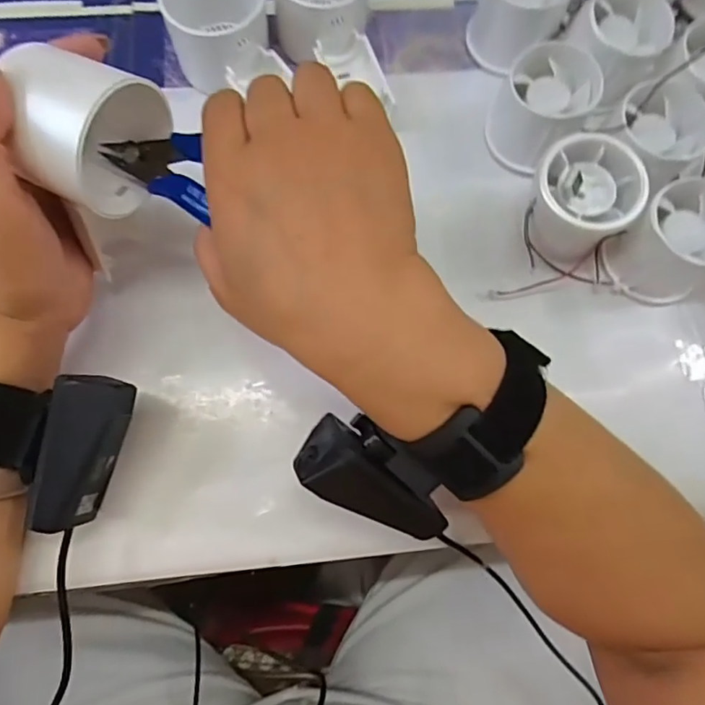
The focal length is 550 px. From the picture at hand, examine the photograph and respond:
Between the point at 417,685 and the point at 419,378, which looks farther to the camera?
the point at 417,685

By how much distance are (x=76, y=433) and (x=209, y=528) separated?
87mm

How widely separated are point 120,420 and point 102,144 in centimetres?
13.1

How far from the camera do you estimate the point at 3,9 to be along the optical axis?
0.358 metres

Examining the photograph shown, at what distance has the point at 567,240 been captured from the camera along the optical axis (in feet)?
1.047

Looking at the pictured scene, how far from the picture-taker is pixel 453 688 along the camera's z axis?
410 millimetres

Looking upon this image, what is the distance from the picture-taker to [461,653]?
1.347 feet

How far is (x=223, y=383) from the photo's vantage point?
30.6 centimetres

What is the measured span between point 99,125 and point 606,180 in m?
0.263

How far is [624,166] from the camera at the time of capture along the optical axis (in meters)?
0.296

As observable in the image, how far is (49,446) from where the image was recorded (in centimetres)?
24.5

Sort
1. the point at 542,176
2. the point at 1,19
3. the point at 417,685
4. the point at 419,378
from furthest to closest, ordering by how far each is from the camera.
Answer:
the point at 417,685 > the point at 1,19 > the point at 542,176 > the point at 419,378

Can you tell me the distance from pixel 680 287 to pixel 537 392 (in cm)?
17.1

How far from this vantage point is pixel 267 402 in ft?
0.999

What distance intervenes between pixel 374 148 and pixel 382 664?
39.5 centimetres

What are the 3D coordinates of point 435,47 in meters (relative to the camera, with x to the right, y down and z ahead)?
(0.056, -0.207, 0.367)

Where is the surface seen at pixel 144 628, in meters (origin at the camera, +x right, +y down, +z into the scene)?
(-0.174, 0.229, 0.466)

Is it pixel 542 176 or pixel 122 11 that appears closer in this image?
pixel 542 176

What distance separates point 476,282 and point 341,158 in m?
0.154

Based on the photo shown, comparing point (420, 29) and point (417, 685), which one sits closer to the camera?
point (420, 29)

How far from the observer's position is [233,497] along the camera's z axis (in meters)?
0.296

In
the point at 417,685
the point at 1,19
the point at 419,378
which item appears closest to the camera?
the point at 419,378

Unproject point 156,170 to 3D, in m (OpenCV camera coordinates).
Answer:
(-0.091, -0.085, 0.252)
